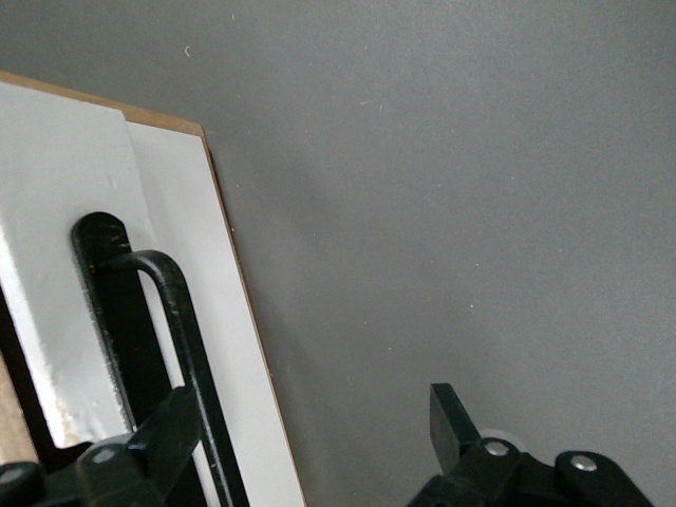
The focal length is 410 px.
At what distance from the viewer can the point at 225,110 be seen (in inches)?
12.81

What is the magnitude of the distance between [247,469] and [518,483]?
0.236 metres

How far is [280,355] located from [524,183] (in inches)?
9.33

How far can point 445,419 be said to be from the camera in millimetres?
128

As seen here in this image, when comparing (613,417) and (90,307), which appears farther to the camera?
(613,417)

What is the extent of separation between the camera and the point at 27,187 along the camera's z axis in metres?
0.173

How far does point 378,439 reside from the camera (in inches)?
13.69

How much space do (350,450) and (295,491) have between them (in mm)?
59

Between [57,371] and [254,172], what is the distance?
8.06 inches

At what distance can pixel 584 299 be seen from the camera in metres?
0.294

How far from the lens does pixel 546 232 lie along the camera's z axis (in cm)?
29.2

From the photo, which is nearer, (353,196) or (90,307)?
(90,307)

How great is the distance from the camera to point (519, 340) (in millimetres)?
309

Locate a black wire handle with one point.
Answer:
(183, 332)

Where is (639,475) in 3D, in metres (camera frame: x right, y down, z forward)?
(0.226, 0.165, 0.308)

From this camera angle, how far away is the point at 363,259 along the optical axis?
32.3 cm

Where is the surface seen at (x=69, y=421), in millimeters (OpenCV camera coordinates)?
(-112, 68, 167)

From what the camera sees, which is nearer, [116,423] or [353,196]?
[116,423]
